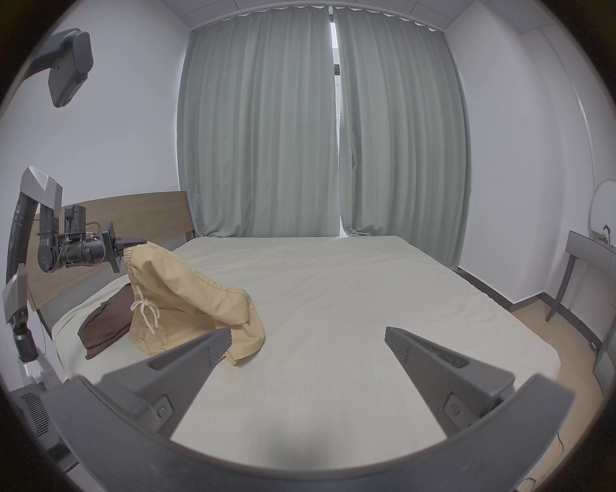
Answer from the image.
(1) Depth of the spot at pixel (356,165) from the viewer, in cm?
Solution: 126.2 cm
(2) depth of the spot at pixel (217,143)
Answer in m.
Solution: 1.220 m
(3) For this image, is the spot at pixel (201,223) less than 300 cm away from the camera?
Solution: yes
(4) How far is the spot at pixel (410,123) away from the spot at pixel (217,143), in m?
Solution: 1.720 m
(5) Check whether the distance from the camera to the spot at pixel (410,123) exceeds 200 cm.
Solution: no
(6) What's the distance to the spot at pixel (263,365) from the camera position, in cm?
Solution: 33.1 cm
